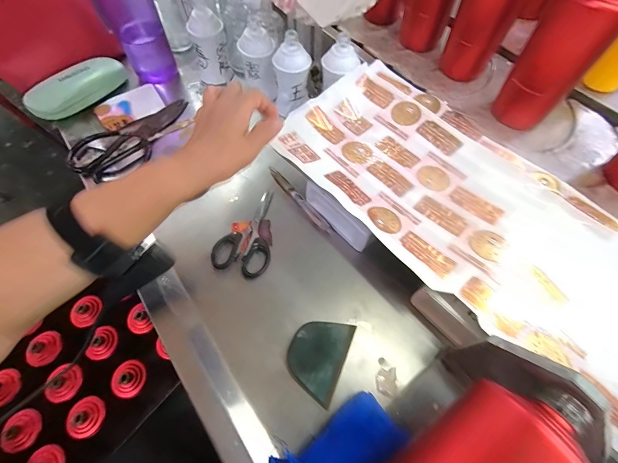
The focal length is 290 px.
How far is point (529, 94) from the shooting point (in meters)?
0.41

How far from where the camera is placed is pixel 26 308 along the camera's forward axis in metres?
0.24

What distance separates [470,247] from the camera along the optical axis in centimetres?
31.8

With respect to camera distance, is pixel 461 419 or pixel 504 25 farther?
pixel 504 25

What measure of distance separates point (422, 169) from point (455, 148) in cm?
5.8

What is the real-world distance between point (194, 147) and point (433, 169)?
28.6 centimetres

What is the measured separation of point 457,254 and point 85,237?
354 mm

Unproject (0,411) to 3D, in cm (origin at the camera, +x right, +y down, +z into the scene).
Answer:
(-68.4, 40.0, 65.3)

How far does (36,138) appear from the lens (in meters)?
1.28

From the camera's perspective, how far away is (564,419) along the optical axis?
0.19m

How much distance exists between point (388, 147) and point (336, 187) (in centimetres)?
11.1

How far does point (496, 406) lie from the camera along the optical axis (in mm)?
196

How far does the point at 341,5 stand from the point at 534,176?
32.0 centimetres

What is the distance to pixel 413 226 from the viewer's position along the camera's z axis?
0.33 meters

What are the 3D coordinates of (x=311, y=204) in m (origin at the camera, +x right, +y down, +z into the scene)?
(0.003, -0.037, 0.400)

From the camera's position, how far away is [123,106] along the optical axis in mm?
482

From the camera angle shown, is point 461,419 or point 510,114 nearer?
point 461,419

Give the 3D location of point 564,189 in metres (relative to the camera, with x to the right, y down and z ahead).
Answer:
(0.308, -0.051, 0.354)

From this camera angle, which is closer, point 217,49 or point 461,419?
point 461,419

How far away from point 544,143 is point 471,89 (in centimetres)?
14.3

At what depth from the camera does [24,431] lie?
0.62 m

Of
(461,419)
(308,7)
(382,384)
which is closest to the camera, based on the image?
(461,419)

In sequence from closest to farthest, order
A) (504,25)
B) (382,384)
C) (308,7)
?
(382,384), (308,7), (504,25)
